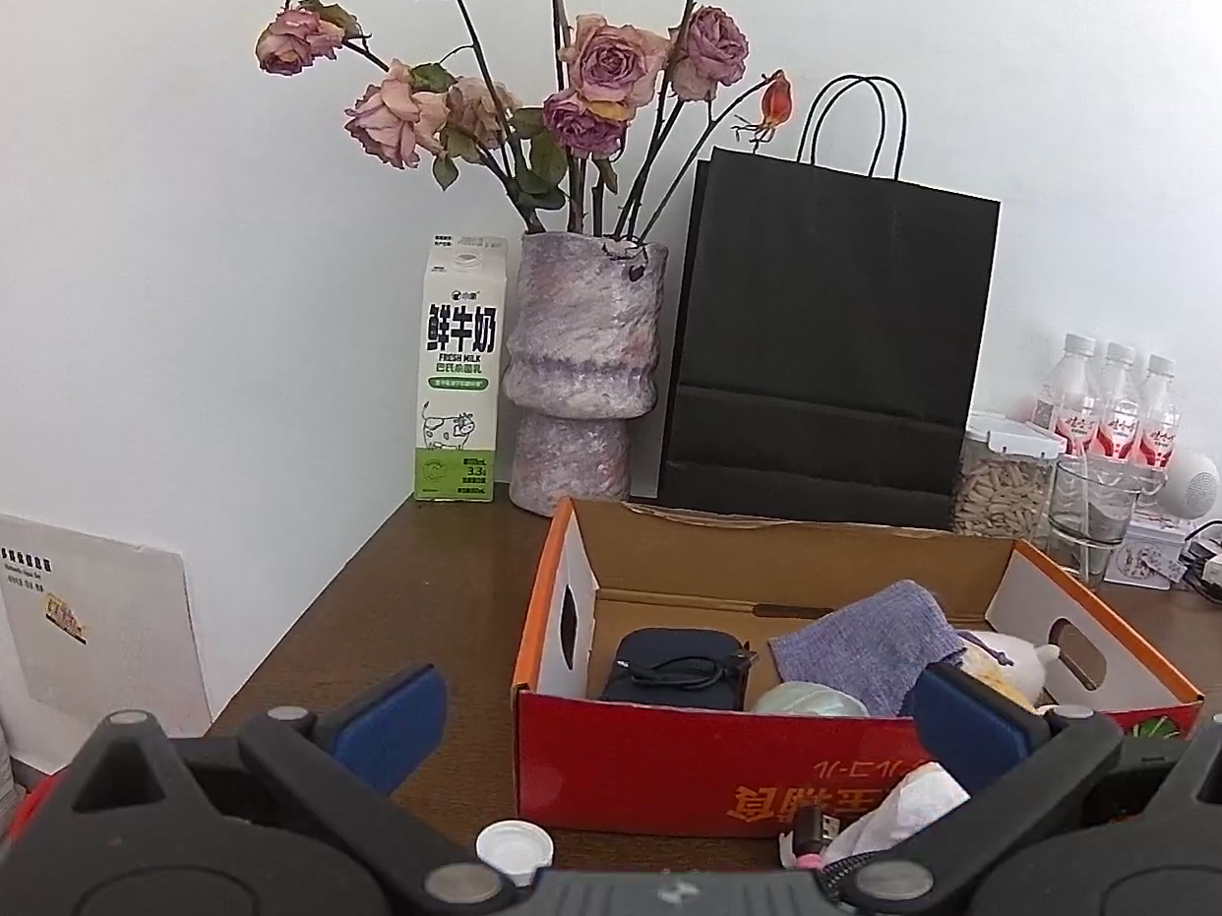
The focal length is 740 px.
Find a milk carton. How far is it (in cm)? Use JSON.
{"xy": [465, 274], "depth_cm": 58.2}
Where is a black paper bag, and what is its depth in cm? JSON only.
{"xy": [831, 292], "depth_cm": 58.5}
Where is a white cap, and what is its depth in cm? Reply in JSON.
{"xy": [519, 847], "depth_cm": 25.7}
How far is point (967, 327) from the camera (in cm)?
57.7
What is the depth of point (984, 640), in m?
0.39
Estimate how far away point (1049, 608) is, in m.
0.44
